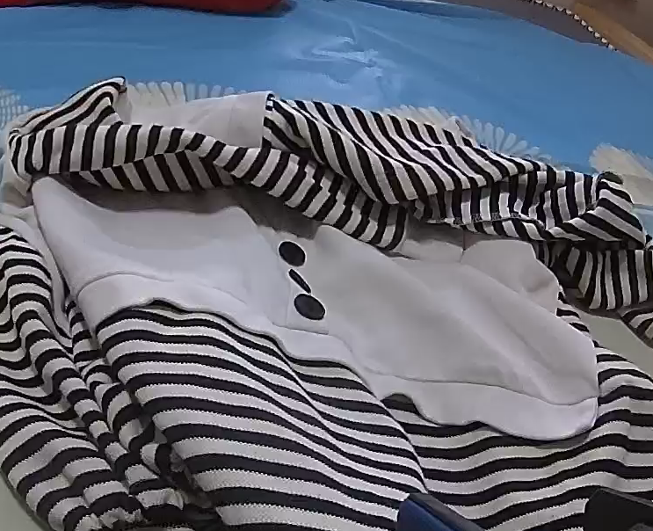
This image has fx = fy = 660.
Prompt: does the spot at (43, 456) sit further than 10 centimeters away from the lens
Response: yes

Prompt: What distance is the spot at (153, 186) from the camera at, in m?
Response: 0.454 meters

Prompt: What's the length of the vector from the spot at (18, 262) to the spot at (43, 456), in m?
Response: 0.138 meters

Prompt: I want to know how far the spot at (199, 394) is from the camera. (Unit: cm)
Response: 28.9 centimeters

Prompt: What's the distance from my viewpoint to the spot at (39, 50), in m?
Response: 0.714 meters

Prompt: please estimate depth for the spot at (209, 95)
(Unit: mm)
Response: 679 millimeters

